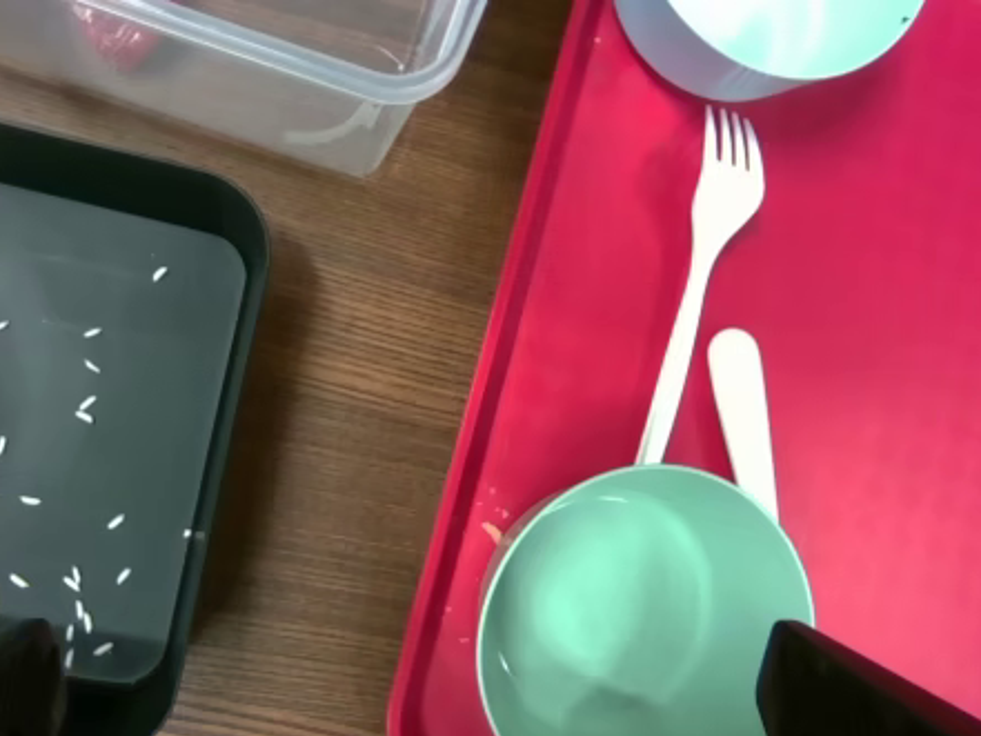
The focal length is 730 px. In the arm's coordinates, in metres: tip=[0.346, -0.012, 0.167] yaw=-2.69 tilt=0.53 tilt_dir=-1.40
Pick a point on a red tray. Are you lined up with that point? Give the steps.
Red tray: at (917, 279)
Going straight down, the gripper lands at: (338, 515)
Error right in the image ≈ 0.250 m
Error up in the image ≈ 0.101 m
Image right, in the arm's axes = (cos(yaw), sin(yaw)) = (cos(-2.69), sin(-2.69)) = (-0.900, -0.436)
Image up, in the arm's axes = (-sin(yaw), cos(yaw)) = (0.436, -0.900)
Move = error right × image right + error up × image up = 0.250 × (-0.900, -0.436) + 0.101 × (0.436, -0.900) = (-0.181, -0.200) m
Goal = tip + move = (0.346, -0.012) + (-0.181, -0.200) = (0.165, -0.212) m
Length of the move = √((-0.181)² + (-0.200)²) = 0.270 m
Lined up (within 0.02 m)? 0.270 ≥ 0.02, so no
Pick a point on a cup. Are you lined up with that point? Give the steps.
Cup: at (646, 579)
Going straight down, the gripper lands at: (338, 515)
Error right in the image ≈ 0.119 m
Error up in the image ≈ -0.025 m
Image right, in the arm's axes = (cos(yaw), sin(yaw)) = (cos(-2.69), sin(-2.69)) = (-0.900, -0.436)
Image up, in the arm's axes = (-sin(yaw), cos(yaw)) = (0.436, -0.900)
Move = error right × image right + error up × image up = 0.119 × (-0.900, -0.436) + (-0.025) × (0.436, -0.900) = (-0.118, -0.029) m
Goal = tip + move = (0.346, -0.012) + (-0.118, -0.029) = (0.228, -0.041) m
Length of the move = √((-0.118)² + (-0.029)²) = 0.122 m
Lined up (within 0.02 m)? 0.122 ≥ 0.02, so no
